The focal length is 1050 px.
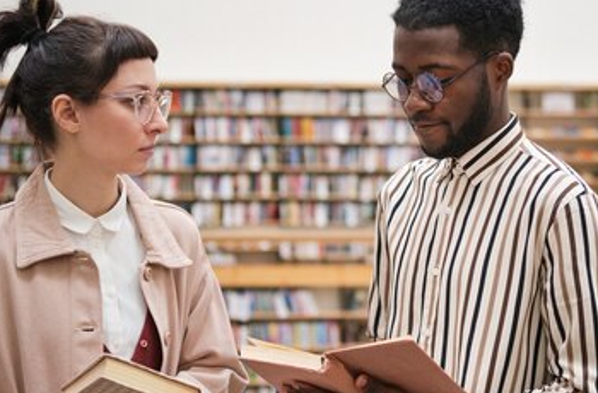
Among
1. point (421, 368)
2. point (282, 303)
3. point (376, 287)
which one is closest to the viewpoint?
point (421, 368)

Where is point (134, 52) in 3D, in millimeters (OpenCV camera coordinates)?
(-260, -229, 1688)

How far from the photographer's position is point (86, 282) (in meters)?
1.64

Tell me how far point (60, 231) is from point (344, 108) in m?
7.35

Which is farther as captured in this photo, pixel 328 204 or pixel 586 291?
pixel 328 204

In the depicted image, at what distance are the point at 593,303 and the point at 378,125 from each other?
293 inches

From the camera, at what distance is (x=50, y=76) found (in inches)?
66.1

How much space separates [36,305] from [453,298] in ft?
2.09

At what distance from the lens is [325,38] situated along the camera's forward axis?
364 inches

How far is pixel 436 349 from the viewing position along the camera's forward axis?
5.53ft

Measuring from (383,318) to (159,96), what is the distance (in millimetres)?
586

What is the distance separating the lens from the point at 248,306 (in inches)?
323

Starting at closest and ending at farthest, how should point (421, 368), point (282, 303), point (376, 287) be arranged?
point (421, 368) < point (376, 287) < point (282, 303)

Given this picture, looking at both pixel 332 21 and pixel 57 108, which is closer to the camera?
pixel 57 108

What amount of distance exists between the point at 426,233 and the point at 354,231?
6753 mm

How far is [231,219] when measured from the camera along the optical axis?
8.91 meters

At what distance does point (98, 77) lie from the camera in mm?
1660

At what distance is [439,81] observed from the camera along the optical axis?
63.9 inches

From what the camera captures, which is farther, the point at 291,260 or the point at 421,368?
the point at 291,260

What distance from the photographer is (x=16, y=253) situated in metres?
1.61

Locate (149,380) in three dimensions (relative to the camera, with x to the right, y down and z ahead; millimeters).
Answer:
(-200, 248, 1441)

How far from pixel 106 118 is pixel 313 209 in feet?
23.9

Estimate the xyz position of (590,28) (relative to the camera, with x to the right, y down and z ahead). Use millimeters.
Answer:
(2639, -1528, 9331)
